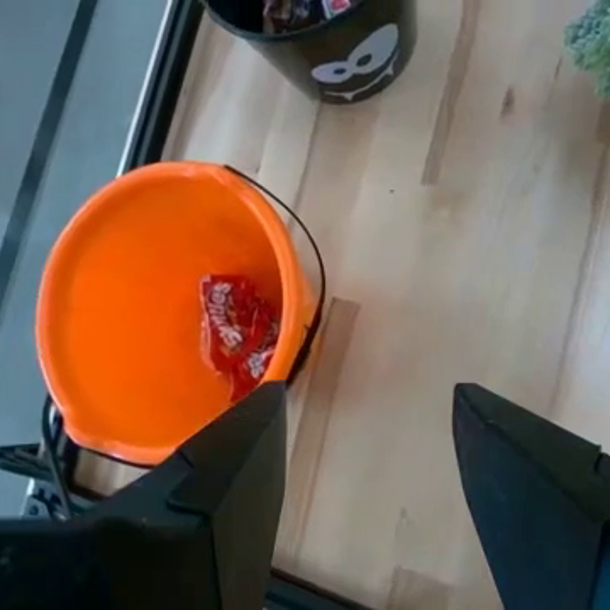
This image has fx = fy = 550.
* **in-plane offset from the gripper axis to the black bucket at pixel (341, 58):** 0.2 cm right, 8.8 cm up.
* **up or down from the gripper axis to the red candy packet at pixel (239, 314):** Down.
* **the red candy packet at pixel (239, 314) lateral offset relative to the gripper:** 7.0 cm left.
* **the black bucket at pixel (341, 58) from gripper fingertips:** 30.6 cm.
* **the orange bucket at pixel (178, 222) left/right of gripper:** Left.
